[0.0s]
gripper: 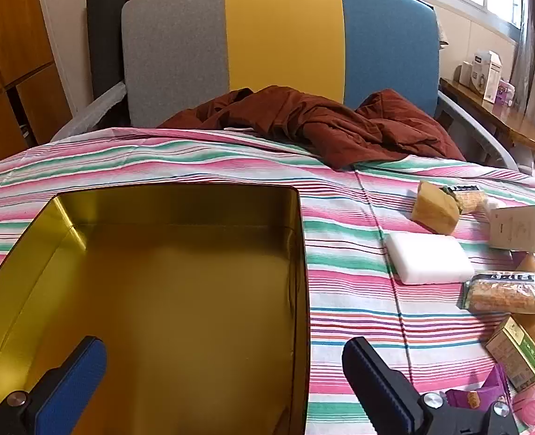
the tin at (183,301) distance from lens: 22.5 cm
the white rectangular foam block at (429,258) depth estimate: 24.7 cm
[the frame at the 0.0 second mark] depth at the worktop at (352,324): 21.2 cm
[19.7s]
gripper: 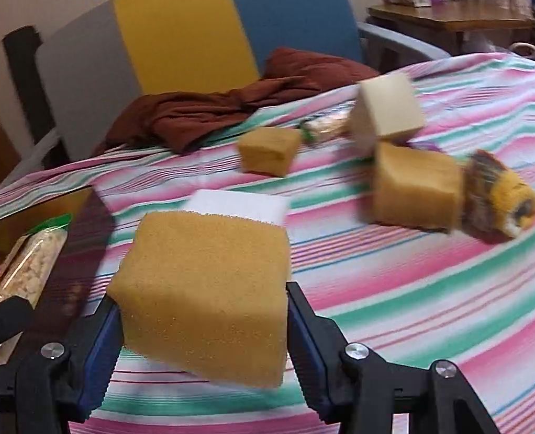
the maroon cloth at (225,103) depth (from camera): 48.5 cm
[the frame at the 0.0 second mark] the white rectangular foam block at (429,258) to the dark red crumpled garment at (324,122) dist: 23.4 cm
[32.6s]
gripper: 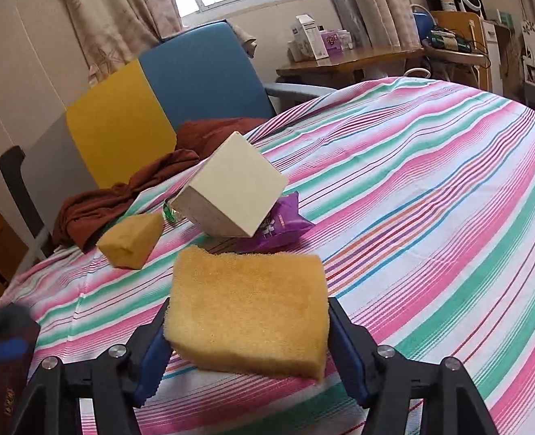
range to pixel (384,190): 19.6 cm
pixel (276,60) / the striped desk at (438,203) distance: 123.4 cm
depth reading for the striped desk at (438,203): 16.1 cm
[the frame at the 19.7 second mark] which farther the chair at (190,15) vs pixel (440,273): the chair at (190,15)
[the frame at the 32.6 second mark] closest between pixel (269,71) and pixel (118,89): pixel (118,89)
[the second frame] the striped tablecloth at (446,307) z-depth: 18.1 cm
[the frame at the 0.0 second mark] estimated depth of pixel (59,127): 106.5 cm
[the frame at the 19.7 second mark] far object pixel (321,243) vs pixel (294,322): pixel (321,243)
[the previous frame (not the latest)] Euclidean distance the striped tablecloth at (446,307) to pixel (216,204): 21.1 cm
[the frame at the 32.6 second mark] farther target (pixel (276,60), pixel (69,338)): pixel (276,60)
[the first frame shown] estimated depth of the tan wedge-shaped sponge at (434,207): 29.7 cm
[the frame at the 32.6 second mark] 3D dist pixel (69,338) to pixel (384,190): 33.7 cm
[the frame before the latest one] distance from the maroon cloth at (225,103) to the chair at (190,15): 59.0 cm
